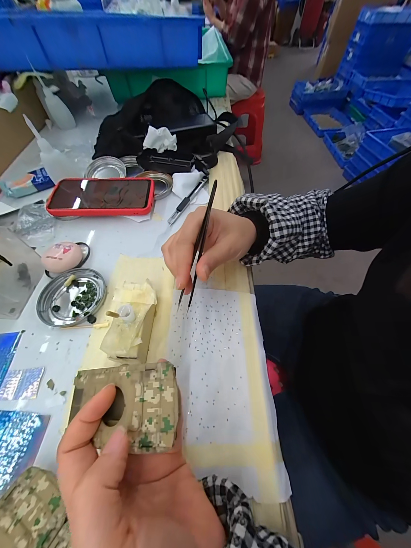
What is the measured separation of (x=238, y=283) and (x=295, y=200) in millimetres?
168

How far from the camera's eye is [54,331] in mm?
226

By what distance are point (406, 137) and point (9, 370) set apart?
240.9 centimetres

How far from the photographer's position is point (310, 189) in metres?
2.272

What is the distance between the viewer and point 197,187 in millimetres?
356

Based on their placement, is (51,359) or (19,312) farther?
(19,312)

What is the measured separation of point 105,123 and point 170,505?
1.993ft

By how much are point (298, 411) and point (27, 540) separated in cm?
35.9

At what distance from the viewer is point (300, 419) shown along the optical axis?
0.327 metres

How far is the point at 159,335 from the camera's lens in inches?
8.71

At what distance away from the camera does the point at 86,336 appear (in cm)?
22.3

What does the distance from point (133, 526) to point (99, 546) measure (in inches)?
0.64

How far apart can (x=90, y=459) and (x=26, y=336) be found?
17.6 cm

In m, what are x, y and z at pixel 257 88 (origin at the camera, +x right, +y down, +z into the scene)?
(0.393, -1.407, 1.447)

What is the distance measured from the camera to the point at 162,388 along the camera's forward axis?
127mm

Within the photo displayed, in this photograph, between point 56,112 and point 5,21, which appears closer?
point 5,21

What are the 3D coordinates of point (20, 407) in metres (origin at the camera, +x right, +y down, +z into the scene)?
(-0.182, 0.132, 0.187)

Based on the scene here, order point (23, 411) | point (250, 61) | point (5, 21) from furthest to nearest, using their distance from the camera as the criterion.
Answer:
point (250, 61)
point (5, 21)
point (23, 411)

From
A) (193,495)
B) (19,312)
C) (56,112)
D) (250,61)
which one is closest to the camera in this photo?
(193,495)

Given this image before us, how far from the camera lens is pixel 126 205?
1.010ft

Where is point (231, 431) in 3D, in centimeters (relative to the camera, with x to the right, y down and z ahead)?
(2.4, 14.6, 17.7)

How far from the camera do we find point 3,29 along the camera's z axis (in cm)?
35.9

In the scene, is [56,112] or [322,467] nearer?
[322,467]
